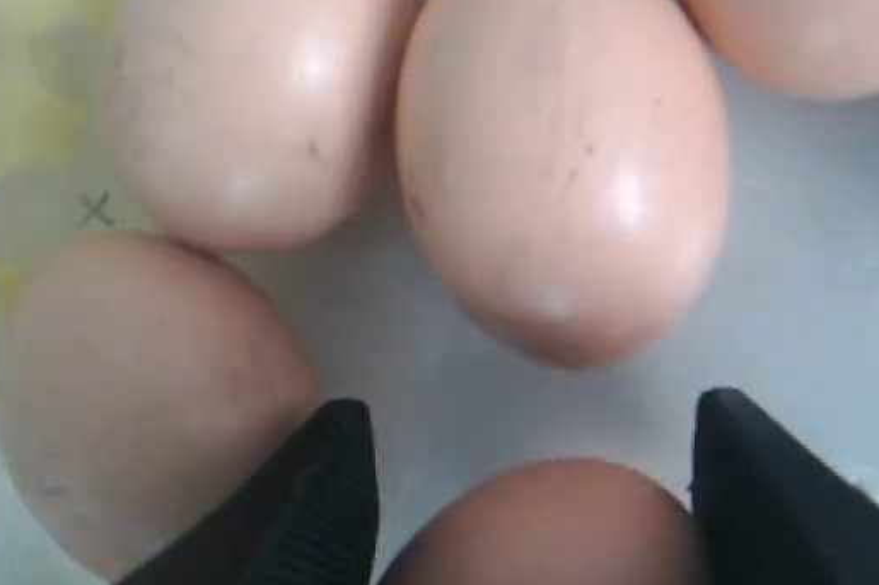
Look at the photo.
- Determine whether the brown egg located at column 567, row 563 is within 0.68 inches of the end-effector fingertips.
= No.
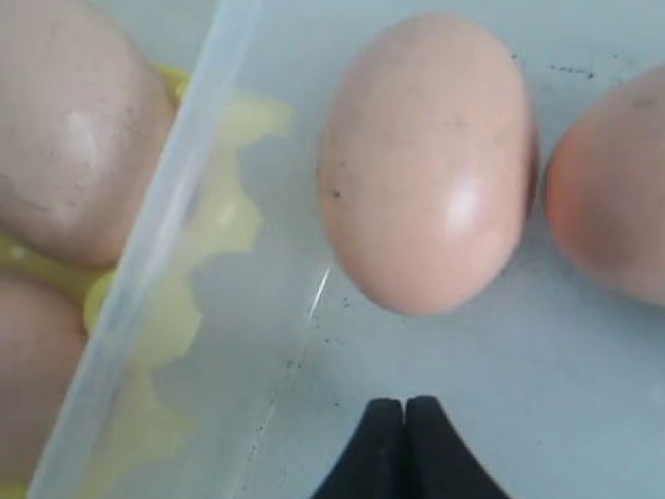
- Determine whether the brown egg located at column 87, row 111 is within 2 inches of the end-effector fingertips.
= No.
